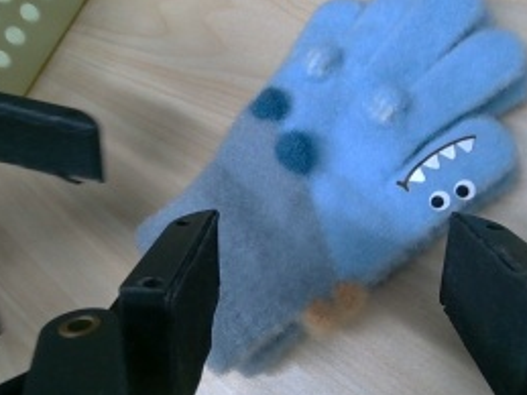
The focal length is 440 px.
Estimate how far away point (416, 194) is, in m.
0.13
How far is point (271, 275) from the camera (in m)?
0.14
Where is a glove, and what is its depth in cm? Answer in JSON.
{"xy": [367, 157], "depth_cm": 13.8}
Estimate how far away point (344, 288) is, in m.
0.13
